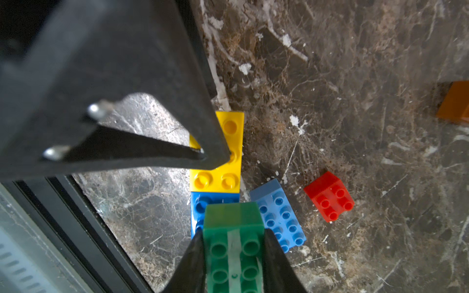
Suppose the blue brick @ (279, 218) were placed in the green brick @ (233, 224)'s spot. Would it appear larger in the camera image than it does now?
yes

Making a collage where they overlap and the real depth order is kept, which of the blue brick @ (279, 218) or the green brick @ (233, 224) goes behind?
the blue brick

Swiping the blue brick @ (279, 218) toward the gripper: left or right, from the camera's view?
left

